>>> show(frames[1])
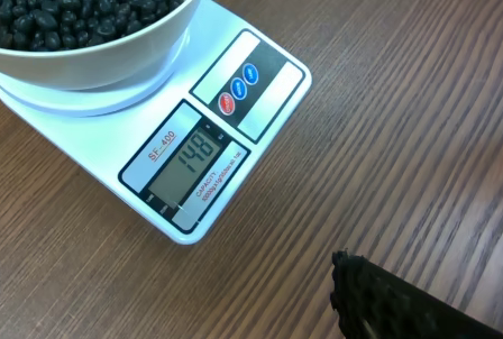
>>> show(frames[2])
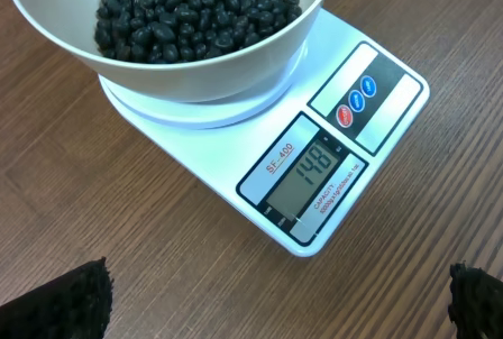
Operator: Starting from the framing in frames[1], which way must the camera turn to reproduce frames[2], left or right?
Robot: left
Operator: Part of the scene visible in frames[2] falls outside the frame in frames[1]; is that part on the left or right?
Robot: left
